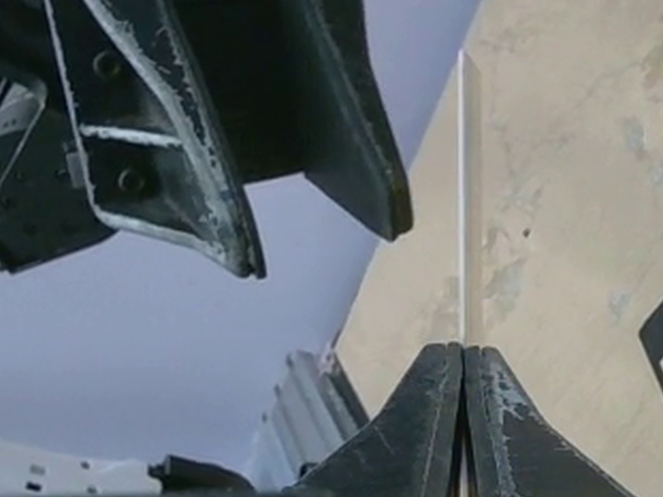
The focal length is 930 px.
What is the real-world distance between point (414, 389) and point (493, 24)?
2.038 ft

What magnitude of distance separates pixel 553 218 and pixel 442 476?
456 millimetres

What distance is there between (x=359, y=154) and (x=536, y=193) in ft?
1.23

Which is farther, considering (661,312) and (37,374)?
(37,374)

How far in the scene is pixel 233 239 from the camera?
192mm

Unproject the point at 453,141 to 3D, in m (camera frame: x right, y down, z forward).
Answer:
(0.094, -0.082, 0.704)

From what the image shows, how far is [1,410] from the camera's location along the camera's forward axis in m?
0.82

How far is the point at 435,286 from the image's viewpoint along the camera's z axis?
2.121 feet

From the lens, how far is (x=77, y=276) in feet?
2.62

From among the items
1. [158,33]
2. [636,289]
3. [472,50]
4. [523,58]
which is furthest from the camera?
[472,50]

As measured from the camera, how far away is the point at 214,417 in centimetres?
86.7

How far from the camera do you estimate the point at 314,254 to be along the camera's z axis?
0.84 metres

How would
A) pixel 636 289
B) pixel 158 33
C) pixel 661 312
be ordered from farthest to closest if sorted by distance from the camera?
1. pixel 636 289
2. pixel 661 312
3. pixel 158 33

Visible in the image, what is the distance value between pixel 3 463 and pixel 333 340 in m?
0.39

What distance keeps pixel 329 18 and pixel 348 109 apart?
0.03m

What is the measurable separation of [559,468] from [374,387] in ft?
2.01

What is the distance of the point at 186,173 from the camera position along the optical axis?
219mm

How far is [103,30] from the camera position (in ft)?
0.77

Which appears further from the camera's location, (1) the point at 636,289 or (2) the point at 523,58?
(2) the point at 523,58

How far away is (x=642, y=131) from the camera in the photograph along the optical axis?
468 mm

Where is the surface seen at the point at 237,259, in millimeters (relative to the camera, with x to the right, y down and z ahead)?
(-18, 2, 192)

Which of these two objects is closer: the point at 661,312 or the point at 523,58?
the point at 661,312

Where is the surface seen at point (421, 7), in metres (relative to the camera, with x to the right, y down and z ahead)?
(0.079, -0.210, 0.798)
